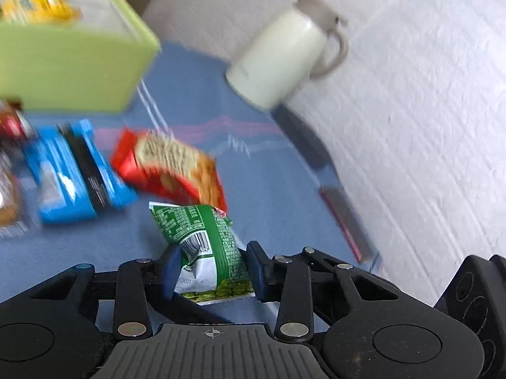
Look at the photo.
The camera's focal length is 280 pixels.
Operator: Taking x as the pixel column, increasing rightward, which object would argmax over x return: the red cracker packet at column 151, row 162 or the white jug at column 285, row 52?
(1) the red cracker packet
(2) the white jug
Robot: (2) the white jug
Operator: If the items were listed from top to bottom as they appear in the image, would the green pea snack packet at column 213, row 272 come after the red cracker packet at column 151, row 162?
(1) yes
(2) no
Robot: (1) yes
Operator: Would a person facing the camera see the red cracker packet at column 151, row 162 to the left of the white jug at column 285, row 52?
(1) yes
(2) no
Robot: (2) no
